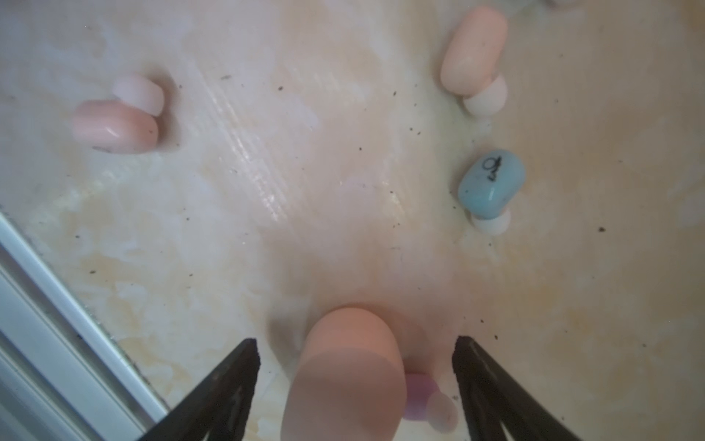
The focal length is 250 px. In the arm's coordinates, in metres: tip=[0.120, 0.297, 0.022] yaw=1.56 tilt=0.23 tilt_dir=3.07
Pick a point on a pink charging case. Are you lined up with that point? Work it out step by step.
Pink charging case: at (346, 374)
Spot straight below the gripper: (356, 353)
Offset right in the image ~ -0.003 m
Offset up in the image ~ 0.003 m
Image right, in the arm's axes = (cos(yaw), sin(yaw)) = (cos(1.56), sin(1.56)) = (0.011, 1.000)
Image up, in the arm's axes = (-sin(yaw), cos(yaw)) = (-1.000, 0.011)
Move = offset right * image right + offset up * image up = -0.003 * (0.011, 1.000) + 0.003 * (-1.000, 0.011) = (-0.003, -0.003) m
New position = tip + move = (0.120, 0.297) + (-0.003, -0.003) = (0.117, 0.294) m
Distance to move = sqrt((-0.003)**2 + (-0.003)**2) = 0.004 m
Lined up (within 0.02 m)? 0.004 < 0.02, so yes
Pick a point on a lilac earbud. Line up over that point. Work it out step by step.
Lilac earbud: at (420, 393)
Spot straight below the gripper: (356, 353)
Offset right in the image ~ 0.028 m
Offset up in the image ~ -0.023 m
Image right, in the arm's axes = (cos(yaw), sin(yaw)) = (cos(1.56), sin(1.56)) = (0.011, 1.000)
Image up, in the arm's axes = (-sin(yaw), cos(yaw)) = (-1.000, 0.011)
Move = offset right * image right + offset up * image up = 0.028 * (0.011, 1.000) + (-0.023) * (-1.000, 0.011) = (0.023, 0.028) m
New position = tip + move = (0.120, 0.297) + (0.023, 0.028) = (0.143, 0.325) m
Distance to move = sqrt(0.023**2 + 0.028**2) = 0.036 m
Already lined up (within 0.02 m)? 0.036 >= 0.02, so no
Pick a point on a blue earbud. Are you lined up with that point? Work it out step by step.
Blue earbud: at (492, 187)
Spot straight below the gripper: (356, 353)
Offset right in the image ~ 0.042 m
Offset up in the image ~ 0.060 m
Image right, in the arm's axes = (cos(yaw), sin(yaw)) = (cos(1.56), sin(1.56)) = (0.011, 1.000)
Image up, in the arm's axes = (-sin(yaw), cos(yaw)) = (-1.000, 0.011)
Move = offset right * image right + offset up * image up = 0.042 * (0.011, 1.000) + 0.060 * (-1.000, 0.011) = (-0.060, 0.043) m
New position = tip + move = (0.120, 0.297) + (-0.060, 0.043) = (0.060, 0.340) m
Distance to move = sqrt((-0.060)**2 + 0.043**2) = 0.074 m
Lined up (within 0.02 m)? 0.074 >= 0.02, so no
